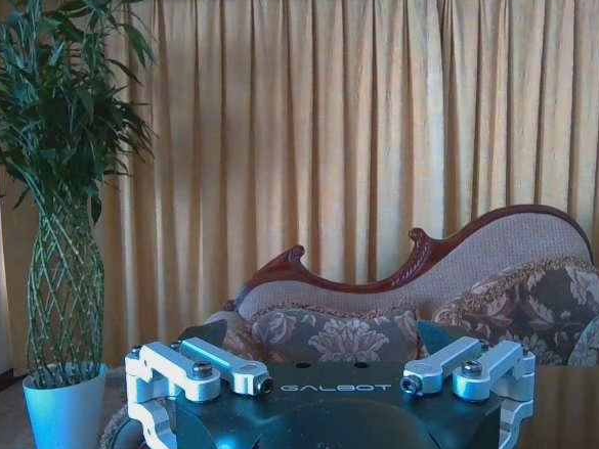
what depth is the point at (309,116) at
around 7.8 ft
Could you check which is nearer to the camera, the point at (330,241) or the point at (43,370)?
the point at (43,370)
Can you estimate how far the point at (330,241) is from the point at (113,142)?
around 4.2 ft
